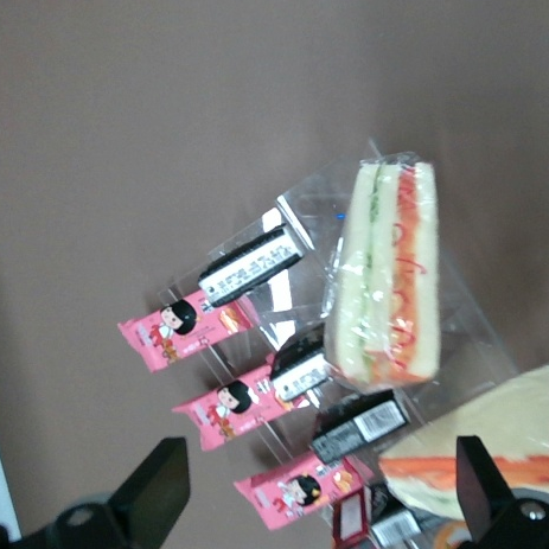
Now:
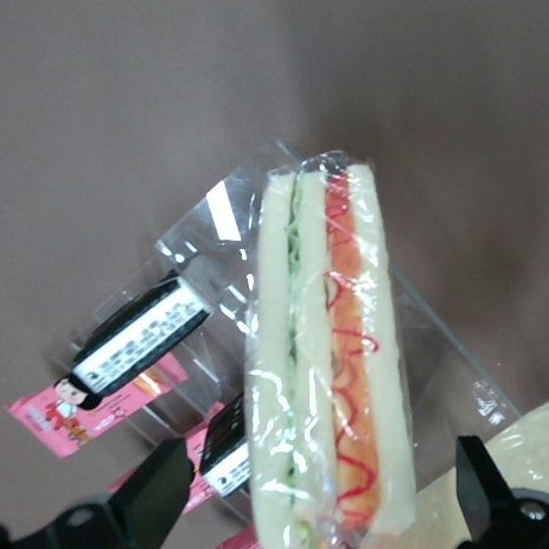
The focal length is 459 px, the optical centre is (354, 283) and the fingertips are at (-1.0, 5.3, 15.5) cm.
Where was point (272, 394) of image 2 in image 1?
[357, 283]
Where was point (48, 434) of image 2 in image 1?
[148, 349]
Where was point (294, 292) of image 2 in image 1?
[373, 232]
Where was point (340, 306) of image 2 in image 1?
[403, 245]
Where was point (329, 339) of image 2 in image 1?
[393, 262]
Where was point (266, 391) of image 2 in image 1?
[353, 281]
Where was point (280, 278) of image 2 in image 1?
[367, 221]
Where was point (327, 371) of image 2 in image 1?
[393, 275]
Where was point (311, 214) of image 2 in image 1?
[388, 188]
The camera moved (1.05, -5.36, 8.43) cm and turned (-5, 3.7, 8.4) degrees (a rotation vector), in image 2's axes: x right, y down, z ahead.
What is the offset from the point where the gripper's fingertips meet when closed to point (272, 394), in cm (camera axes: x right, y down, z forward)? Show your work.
Match in image 1: (357, 283)
Lens distortion: small
Without the rotation = (357, 283) rotated by (5, -3.7, -8.4) degrees = (324, 245)
Shift in y = 245 - 394 = -149 px
Pixels from centre = 245 - 283 = -38 px
Depth = (focal length * move down - pixels from centre * move ahead) / shift = (459 * (-5.36) - (-38) * 8.43) / (-149) = (-2460.24 - (-320.34)) / (-149) = -2139.9 / (-149) = 14.4 cm
Right of the camera = (x - centre x) * depth / focal length = (272 - 354) * 14.4 / 459 = -2.6 cm
Down from the camera = (y - centre y) * depth / focal length = (394 - 283) * 14.4 / 459 = 3.5 cm
Offset = (right, down, depth) - fingertips = (-2.6, 3.5, 14.4) - (-1.0, 5.3, 15.5) = (-1.6, -1.8, -1.1) cm
Between the fingers? no
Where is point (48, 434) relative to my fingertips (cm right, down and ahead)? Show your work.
Match in image 1: (148, 349)
Lens distortion: small
Without the rotation = (148, 349) rotated by (5, -3.7, -8.4) degrees = (123, 342)
Shift in y = 342 - 434 = -92 px
Pixels from centre = 342 - 283 = 59 px
Depth = (focal length * move down - pixels from centre * move ahead) / shift = (459 * (-5.36) - 59 * 8.43) / (-92) = (-2460.24 - 497.37) / (-92) = -2957.61 / (-92) = 32.1 cm
Right of the camera ~ -21.8 cm
Down from the camera ~ 10.7 cm
Offset = (right, down, depth) - fingertips = (-21.8, 10.7, 32.1) - (-1.0, 5.3, 15.5) = (-20.8, 5.4, 16.6) cm
Between the fingers? no
